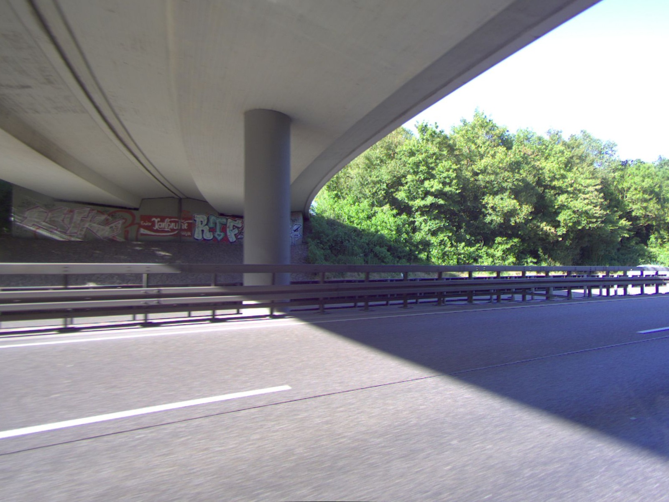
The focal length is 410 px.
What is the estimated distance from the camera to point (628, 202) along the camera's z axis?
5103cm

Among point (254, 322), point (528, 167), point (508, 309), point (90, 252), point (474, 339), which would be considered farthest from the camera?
point (528, 167)

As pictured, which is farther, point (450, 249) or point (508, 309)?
point (450, 249)

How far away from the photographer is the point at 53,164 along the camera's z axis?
55.7ft

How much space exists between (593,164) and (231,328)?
2010 inches

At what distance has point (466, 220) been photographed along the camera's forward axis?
41.4m

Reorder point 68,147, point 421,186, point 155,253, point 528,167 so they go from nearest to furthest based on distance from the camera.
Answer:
point 68,147 → point 155,253 → point 421,186 → point 528,167

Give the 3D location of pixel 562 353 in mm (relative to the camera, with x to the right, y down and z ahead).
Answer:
(3530, 1522, 6406)

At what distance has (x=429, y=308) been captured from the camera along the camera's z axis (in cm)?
1077

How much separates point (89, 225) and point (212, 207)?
8.12m

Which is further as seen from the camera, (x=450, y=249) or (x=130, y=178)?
(x=450, y=249)

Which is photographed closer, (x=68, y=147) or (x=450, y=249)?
(x=68, y=147)

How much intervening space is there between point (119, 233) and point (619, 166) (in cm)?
6181

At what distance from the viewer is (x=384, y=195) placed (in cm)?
3990

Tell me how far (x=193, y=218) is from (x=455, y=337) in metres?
26.4

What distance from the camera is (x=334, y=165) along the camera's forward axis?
65.6ft

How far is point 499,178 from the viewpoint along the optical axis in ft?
127

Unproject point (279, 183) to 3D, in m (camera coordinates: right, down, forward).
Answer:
(-1.40, -1.66, 10.44)

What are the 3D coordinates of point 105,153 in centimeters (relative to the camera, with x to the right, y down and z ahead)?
(-1026, -419, 1837)

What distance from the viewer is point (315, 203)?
37.1 m

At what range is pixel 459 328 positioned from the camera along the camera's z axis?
8189 mm

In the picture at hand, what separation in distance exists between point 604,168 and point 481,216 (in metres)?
23.4

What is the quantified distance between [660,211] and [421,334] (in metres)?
59.9
